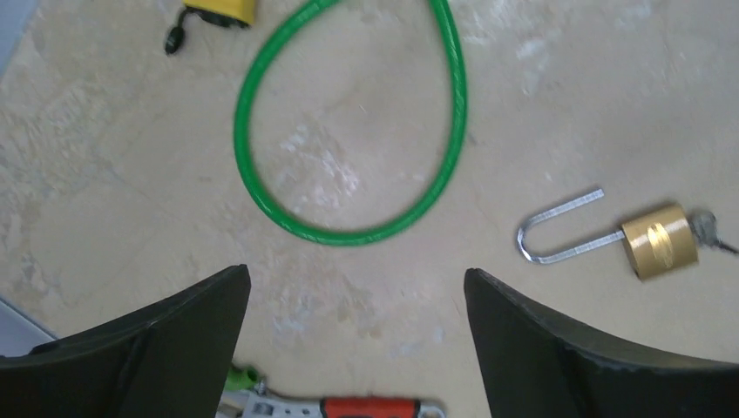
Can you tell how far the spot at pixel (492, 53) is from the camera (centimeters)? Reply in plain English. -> I'd estimate 28.1 cm.
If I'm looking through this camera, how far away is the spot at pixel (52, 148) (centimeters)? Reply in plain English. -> Roughly 34.7 cm from the viewpoint.
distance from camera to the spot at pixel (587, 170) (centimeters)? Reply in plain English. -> Close to 30.2 cm.
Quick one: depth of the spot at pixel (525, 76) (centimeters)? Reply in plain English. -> Close to 28.4 cm.
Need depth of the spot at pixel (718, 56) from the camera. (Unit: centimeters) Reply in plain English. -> The camera is 26.6 cm from the spot at pixel (718, 56).
